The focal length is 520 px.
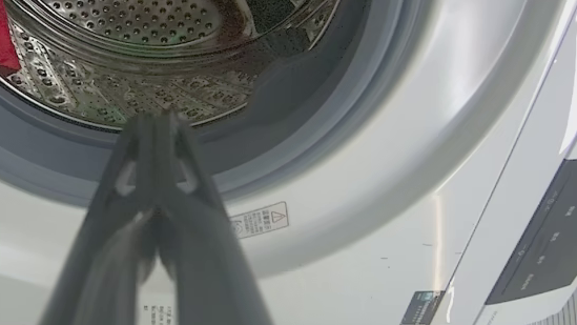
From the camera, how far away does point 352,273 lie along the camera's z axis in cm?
43.8

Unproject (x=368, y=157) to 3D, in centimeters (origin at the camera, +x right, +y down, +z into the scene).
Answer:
(5.3, -0.4, 38.9)

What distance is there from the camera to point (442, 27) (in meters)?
0.332

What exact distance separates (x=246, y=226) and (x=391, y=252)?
0.109 m

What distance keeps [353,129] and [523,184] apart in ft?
0.407

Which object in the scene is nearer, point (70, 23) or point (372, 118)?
point (372, 118)

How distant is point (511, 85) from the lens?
349 millimetres

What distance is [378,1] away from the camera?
312 mm

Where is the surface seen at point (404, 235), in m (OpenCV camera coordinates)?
(0.080, 0.052, 0.417)

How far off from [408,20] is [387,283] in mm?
219

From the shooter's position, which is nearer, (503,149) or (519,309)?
(503,149)

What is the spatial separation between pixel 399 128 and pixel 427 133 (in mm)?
18

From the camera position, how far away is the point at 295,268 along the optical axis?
1.405 ft

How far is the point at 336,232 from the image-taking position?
1.382 ft

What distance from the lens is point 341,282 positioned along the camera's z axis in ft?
1.453

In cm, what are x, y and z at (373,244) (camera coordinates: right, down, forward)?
(5.9, 6.0, 41.9)

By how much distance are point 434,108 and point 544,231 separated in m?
0.148

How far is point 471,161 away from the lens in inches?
15.04

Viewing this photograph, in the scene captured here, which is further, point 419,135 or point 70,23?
point 70,23

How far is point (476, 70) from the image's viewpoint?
0.352 metres

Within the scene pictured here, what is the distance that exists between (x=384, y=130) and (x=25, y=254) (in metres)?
0.294
